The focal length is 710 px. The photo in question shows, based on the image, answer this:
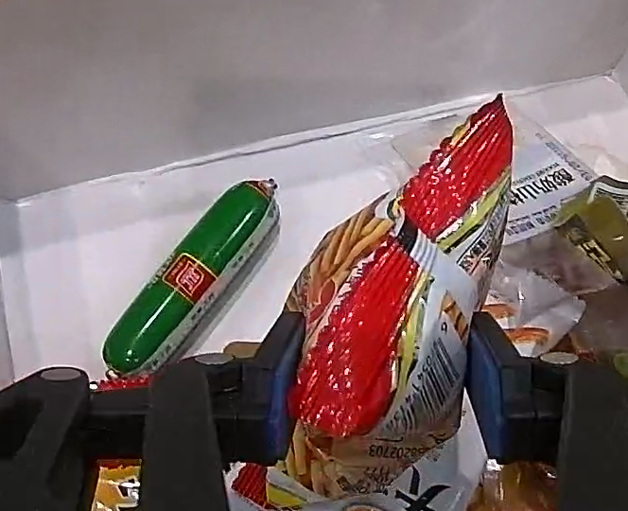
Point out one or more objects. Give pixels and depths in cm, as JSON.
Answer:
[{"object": "green sausage", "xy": [192, 274], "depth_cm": 23.1}, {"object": "red snack bag", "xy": [391, 298], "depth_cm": 12.8}]

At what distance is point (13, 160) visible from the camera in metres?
0.24

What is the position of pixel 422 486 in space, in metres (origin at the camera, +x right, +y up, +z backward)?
(0.028, -0.064, -0.185)

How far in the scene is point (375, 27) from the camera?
0.757 ft

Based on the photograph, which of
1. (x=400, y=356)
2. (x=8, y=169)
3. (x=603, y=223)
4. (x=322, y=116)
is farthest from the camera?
(x=322, y=116)

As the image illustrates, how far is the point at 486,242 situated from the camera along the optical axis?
5.50 inches

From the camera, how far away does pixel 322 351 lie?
125 mm

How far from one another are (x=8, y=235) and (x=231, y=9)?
4.88 inches

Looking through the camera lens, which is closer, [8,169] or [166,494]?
[166,494]

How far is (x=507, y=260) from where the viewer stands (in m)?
0.24

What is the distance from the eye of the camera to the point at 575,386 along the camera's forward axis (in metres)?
0.09

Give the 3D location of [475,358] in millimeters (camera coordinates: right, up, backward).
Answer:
(30, -20, -129)

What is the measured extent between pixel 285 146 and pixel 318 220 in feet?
0.11

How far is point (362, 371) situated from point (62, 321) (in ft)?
0.52

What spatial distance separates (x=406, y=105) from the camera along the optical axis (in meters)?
0.28

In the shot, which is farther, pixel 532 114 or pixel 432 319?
pixel 532 114

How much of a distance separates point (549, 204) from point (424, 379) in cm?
13.6

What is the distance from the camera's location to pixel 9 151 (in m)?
0.23
